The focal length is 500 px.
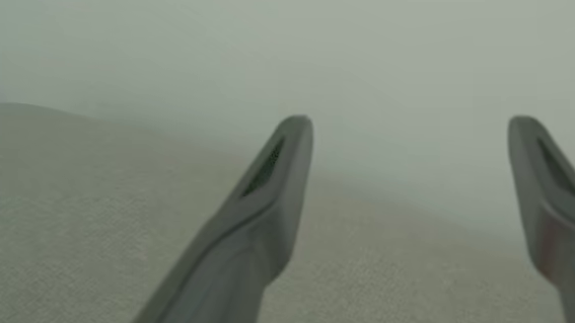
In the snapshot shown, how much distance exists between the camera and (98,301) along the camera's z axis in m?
0.428

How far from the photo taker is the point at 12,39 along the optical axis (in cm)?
104.6

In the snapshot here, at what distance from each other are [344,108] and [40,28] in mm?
618

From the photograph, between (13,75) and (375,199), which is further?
(13,75)

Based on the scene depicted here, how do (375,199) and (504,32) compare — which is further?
(375,199)

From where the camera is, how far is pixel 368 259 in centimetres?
45.7

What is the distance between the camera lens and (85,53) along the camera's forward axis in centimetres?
94.3

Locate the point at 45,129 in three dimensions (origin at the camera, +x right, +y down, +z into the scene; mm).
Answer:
(-300, -45, 702)

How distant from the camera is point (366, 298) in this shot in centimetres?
41.4

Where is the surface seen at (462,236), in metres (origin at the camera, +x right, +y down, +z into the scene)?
(0.245, 0.108, 0.681)

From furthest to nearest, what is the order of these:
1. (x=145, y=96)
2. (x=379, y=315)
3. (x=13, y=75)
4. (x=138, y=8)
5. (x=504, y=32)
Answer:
(x=13, y=75) > (x=145, y=96) > (x=138, y=8) > (x=504, y=32) > (x=379, y=315)

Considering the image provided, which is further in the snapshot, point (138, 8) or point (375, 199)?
point (138, 8)

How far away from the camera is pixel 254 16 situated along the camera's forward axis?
0.703 m

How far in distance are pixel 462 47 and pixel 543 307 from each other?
0.308 metres

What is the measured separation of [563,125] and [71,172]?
0.555m

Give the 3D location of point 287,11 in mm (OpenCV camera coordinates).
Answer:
(-2, -203, 669)

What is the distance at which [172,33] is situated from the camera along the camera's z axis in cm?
80.5

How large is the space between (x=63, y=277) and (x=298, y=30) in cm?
39.6

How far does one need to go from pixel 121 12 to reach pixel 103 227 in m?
0.459

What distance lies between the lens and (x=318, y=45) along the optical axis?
667 mm

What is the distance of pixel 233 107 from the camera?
0.806 m

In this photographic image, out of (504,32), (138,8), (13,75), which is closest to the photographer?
(504,32)

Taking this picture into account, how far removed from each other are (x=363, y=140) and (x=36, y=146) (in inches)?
15.60
